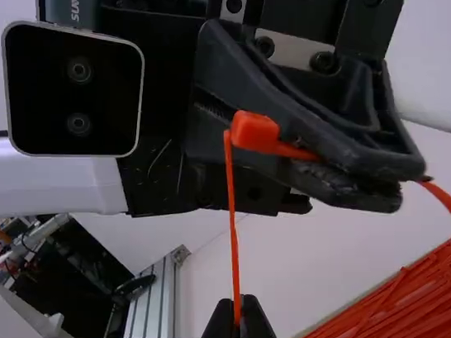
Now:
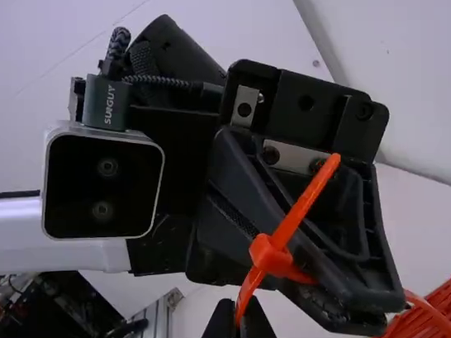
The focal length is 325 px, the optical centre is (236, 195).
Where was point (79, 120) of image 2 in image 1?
[45, 19]
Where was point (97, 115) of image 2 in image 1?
[61, 9]
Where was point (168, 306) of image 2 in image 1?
[175, 262]
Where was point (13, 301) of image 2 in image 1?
[28, 260]
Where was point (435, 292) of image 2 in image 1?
[444, 245]
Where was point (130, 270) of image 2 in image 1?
[127, 211]
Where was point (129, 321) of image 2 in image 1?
[137, 276]
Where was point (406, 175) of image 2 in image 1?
[420, 129]
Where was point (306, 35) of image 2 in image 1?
out of view
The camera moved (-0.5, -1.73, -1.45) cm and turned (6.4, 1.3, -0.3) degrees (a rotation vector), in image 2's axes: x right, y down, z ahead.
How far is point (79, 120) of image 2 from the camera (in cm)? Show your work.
In image 1: (45, 19)
Lens distortion: small
With the camera's turn undone = (45, 19) rotated by (-6.4, -1.3, 0.3) degrees = (46, 61)
Parallax in y = 61 - 120 = -59 px
Pixels from centre = 61 - 195 = -134 px
Depth = (focal length · move down - pixels from centre · move ahead) / parallax = (325 · (-1.73) - (-134) · (-1.45)) / (-59) = (-562.25 - 194.3) / (-59) = -756.55 / (-59) = 12.8 cm
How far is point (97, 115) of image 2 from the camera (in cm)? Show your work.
In image 1: (61, 9)
Lens distortion: small
With the camera's turn undone = (61, 9) rotated by (-6.4, -1.3, 0.3) degrees = (62, 52)
Parallax in y = 52 - 115 = -63 px
Pixels from centre = 52 - 195 = -143 px
Depth = (focal length · move down - pixels from centre · move ahead) / parallax = (325 · (-1.73) - (-143) · (-1.45)) / (-63) = (-562.25 - 207.35) / (-63) = -769.6 / (-63) = 12.2 cm
